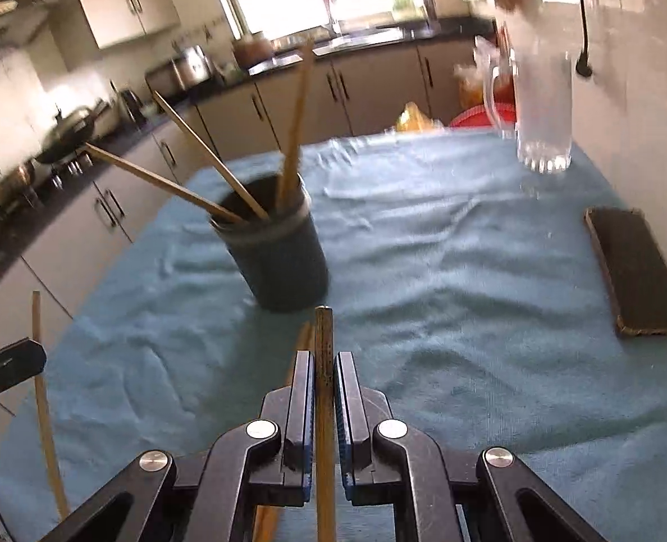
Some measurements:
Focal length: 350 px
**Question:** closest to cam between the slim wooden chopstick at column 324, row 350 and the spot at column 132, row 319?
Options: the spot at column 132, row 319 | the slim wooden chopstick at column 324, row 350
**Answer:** the slim wooden chopstick at column 324, row 350

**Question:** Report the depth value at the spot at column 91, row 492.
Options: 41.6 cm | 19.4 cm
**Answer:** 19.4 cm

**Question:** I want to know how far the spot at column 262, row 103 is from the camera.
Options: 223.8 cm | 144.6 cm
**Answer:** 144.6 cm

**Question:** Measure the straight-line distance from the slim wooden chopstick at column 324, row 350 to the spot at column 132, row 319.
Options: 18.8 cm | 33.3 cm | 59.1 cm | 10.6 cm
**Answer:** 33.3 cm

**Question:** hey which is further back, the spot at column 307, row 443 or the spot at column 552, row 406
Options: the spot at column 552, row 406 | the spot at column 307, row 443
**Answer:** the spot at column 552, row 406

